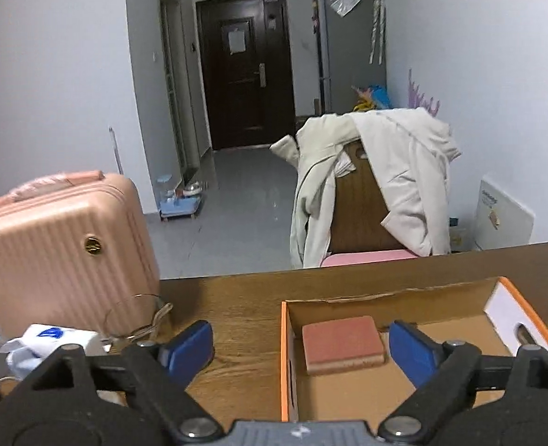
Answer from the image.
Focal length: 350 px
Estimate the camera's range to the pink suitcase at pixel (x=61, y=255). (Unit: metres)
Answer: 0.411 metres
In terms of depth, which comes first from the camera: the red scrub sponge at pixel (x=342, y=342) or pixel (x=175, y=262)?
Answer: the red scrub sponge at pixel (x=342, y=342)
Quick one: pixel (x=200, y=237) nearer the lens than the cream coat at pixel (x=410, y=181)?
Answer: no
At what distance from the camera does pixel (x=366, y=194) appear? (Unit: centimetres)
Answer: 109.1 centimetres
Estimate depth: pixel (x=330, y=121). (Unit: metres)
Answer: 1.065 metres
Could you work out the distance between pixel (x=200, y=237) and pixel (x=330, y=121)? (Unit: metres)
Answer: 1.622 metres
